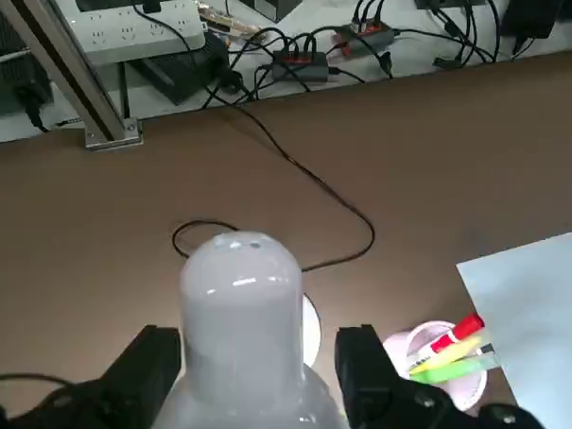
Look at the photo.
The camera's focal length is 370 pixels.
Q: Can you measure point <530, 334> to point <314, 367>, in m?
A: 0.30
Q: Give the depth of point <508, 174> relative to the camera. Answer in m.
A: 0.59
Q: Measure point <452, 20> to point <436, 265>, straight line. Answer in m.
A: 0.48
